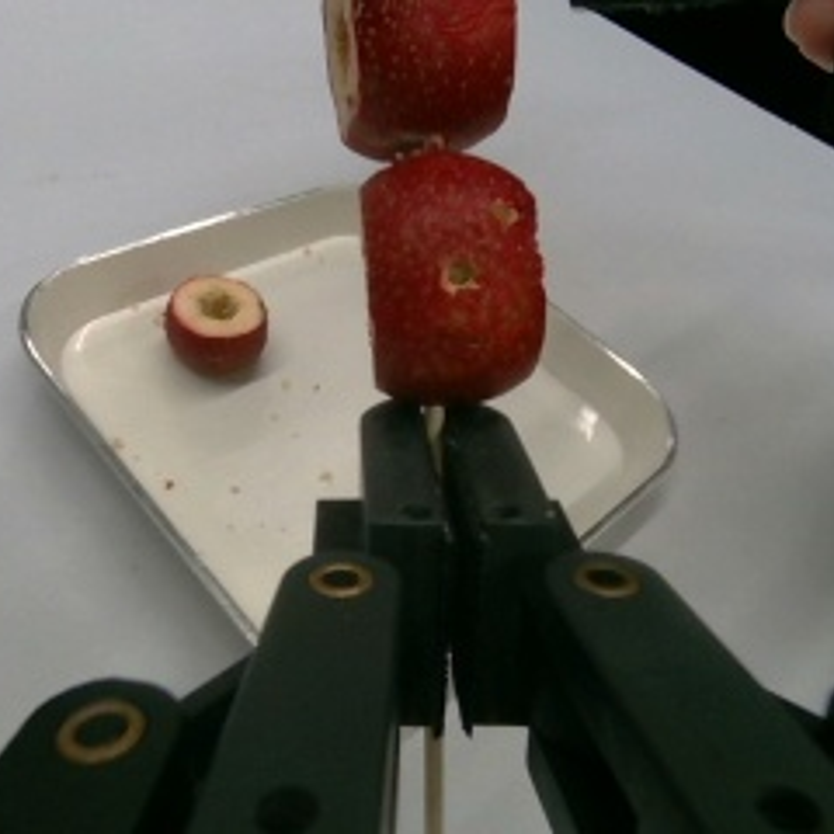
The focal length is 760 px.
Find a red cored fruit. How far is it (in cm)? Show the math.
Location: (456, 269)
Endpoints: (443, 149), (464, 402)
Apparent size = √((464 - 443)² + (402 - 149)²) = 254 px
Real size ≈ 3.1 cm
Depth = focal length · real size / apparent size = 760 · 3.1 / 254 = 9.3 cm
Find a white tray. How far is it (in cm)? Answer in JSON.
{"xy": [224, 450], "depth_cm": 20.3}
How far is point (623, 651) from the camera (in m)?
0.061
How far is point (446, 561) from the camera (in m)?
0.080
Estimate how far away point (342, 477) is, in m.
0.206
